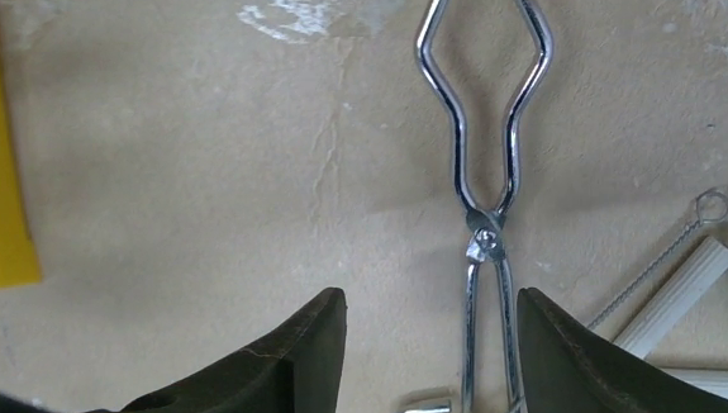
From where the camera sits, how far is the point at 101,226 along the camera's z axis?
19.5cm

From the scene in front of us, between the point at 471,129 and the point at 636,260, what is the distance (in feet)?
0.23

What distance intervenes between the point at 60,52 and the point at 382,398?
15.3 cm

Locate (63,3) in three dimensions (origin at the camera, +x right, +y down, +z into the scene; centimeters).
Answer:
(-8.3, -5.6, 16.8)

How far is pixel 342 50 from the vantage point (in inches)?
6.26

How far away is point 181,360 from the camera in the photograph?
0.21 metres

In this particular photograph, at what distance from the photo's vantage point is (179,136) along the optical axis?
17.8 cm

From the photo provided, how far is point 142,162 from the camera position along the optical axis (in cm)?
18.3

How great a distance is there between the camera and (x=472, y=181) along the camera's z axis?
0.546 ft

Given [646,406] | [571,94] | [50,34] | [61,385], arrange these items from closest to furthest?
[646,406]
[571,94]
[50,34]
[61,385]

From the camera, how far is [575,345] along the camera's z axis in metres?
0.10

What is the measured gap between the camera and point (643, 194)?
15.9 centimetres

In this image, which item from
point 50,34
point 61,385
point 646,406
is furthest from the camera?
point 61,385

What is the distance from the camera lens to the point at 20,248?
0.20m

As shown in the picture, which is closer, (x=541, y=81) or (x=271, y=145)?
(x=541, y=81)

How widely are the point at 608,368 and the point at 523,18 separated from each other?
10.0cm

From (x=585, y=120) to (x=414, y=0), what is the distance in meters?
0.06

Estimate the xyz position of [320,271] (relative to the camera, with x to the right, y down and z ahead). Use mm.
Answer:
(-14, 22, 188)

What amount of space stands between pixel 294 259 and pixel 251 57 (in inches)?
2.54

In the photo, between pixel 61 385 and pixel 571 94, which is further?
pixel 61 385

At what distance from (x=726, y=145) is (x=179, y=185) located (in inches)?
6.59

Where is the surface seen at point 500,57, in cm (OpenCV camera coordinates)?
(3.8, -4.1, 15.2)
